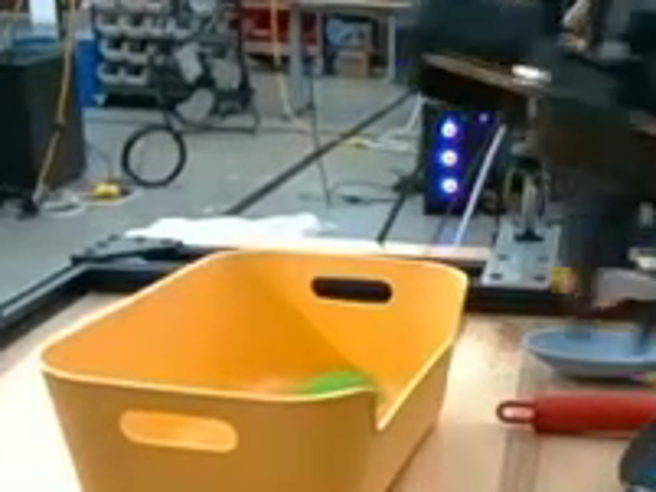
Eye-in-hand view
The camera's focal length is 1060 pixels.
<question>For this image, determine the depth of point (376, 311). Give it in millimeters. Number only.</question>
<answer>577</answer>
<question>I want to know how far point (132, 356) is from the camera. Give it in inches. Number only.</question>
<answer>20</answer>
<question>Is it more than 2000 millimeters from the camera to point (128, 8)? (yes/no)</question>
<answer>Yes</answer>
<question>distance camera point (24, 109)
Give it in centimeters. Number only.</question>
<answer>373</answer>
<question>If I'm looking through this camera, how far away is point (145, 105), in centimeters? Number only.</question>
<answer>462</answer>
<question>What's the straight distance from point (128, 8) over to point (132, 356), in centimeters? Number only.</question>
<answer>418</answer>
